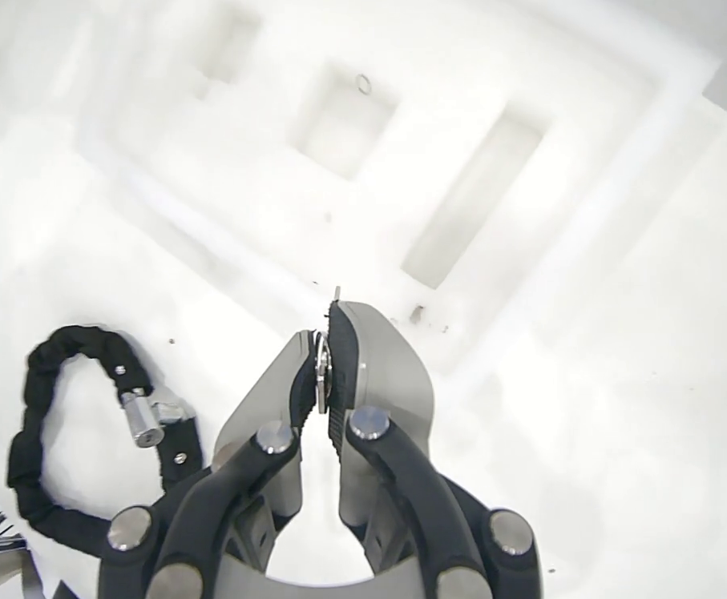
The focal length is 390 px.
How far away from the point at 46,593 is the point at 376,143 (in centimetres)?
105.5

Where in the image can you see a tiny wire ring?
(363, 82)

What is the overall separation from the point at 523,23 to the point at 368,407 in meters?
0.207

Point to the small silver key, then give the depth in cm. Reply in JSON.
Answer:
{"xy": [321, 373], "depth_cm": 10.5}

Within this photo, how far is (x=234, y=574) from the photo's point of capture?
5.7 centimetres

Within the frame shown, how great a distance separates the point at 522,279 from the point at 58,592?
100.6 centimetres

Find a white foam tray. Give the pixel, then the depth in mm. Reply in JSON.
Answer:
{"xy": [672, 82], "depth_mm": 177}

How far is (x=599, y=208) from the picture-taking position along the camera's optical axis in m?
0.190

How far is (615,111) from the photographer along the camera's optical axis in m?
0.187

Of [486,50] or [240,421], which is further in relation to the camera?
[486,50]

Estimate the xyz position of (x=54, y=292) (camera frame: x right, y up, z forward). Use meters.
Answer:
(-0.271, 0.007, 0.309)

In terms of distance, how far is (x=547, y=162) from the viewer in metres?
0.197

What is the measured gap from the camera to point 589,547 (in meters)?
0.220

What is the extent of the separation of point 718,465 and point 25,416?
1.689 ft

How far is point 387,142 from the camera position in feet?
0.709

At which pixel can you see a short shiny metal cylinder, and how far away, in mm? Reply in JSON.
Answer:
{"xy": [139, 416], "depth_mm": 250}

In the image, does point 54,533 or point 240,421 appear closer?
point 240,421

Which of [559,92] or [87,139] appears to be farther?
[87,139]

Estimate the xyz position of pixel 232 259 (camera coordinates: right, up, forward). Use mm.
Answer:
(-82, 24, 230)

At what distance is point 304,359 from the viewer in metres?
0.104

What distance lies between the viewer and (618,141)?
18.8 centimetres
